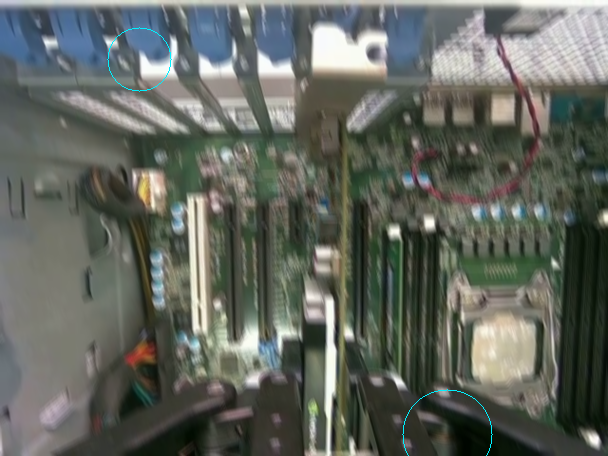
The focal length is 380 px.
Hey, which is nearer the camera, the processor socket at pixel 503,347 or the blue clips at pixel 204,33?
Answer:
the blue clips
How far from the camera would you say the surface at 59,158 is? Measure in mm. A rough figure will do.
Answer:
162 millimetres
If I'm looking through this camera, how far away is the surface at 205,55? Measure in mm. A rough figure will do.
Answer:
120 millimetres
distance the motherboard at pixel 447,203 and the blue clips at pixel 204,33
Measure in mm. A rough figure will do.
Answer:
184 millimetres
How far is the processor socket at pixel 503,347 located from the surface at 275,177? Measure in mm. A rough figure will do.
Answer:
187 millimetres
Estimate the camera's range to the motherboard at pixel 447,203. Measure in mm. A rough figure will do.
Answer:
243 millimetres
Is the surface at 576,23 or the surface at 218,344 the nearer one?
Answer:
the surface at 576,23
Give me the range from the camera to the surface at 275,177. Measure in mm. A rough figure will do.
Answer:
240 millimetres
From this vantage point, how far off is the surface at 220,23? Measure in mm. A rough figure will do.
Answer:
113 millimetres
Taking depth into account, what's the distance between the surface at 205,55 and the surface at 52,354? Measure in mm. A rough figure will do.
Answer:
137 millimetres
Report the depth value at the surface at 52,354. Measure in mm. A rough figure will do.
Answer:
156 millimetres
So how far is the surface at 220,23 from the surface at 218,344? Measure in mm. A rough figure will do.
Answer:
193 millimetres
